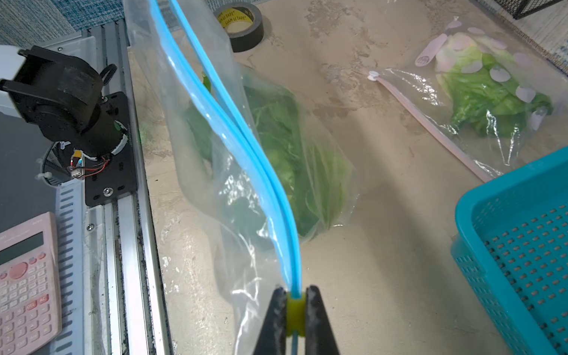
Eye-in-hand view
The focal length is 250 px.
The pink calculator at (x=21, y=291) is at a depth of 33 cm.
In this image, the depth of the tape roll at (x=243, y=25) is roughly 53 cm.
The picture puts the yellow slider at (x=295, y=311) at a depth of 9 cm.
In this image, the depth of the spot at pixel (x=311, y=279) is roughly 32 cm.
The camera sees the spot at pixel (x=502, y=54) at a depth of 35 cm.
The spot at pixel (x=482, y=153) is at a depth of 37 cm.
